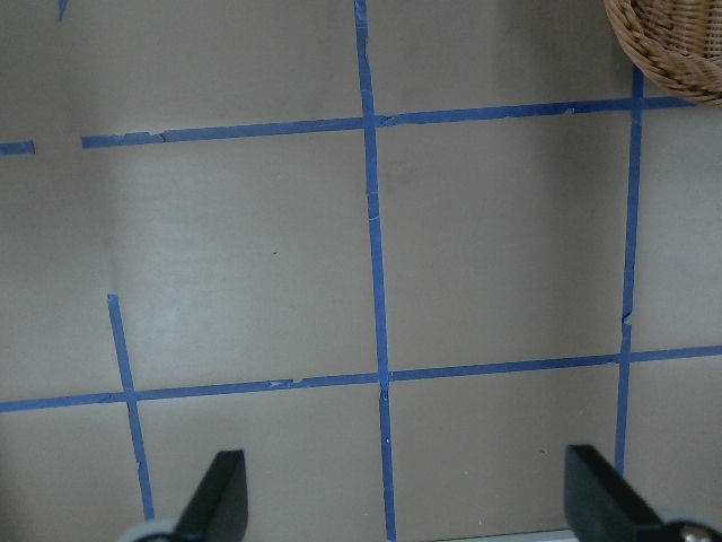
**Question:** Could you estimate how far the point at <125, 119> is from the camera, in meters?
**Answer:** 0.450 m

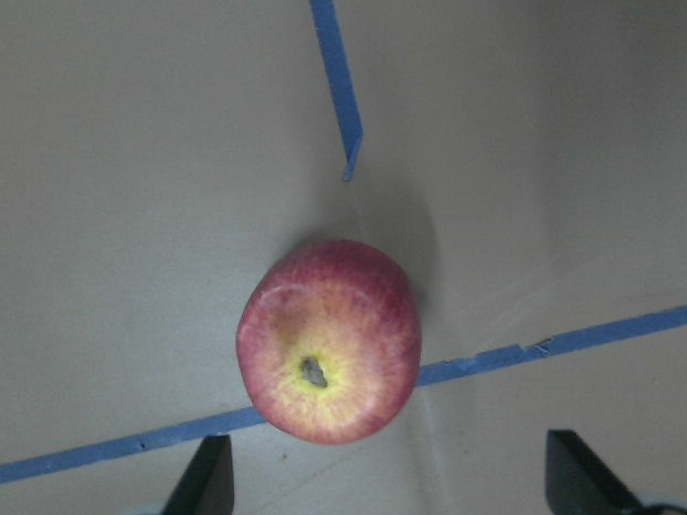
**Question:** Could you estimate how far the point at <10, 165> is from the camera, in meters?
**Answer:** 0.233 m

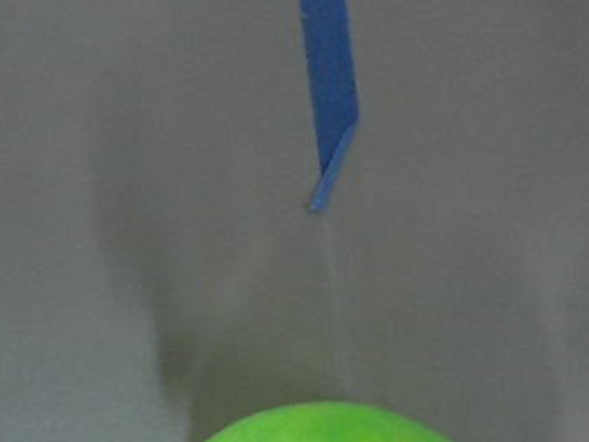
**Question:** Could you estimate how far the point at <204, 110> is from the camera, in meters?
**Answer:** 0.175 m

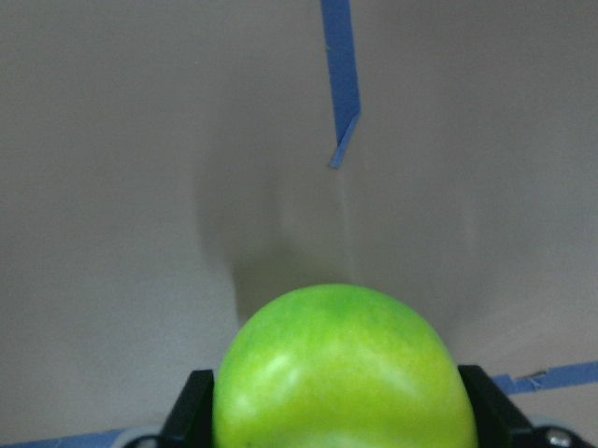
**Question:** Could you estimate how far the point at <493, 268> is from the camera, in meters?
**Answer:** 0.169 m

